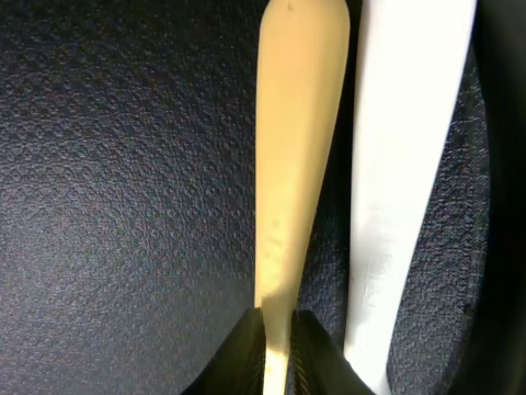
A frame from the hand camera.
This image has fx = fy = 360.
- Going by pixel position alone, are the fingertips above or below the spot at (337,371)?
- In the photo, the fingertips are above the spot at (337,371).
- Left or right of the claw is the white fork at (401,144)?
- Right, as far as I can tell.
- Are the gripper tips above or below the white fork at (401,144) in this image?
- In the image, the gripper tips are below the white fork at (401,144).
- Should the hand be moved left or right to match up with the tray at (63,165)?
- I'm going with left.
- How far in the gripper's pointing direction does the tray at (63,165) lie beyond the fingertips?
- 3.2 cm along the approach axis.
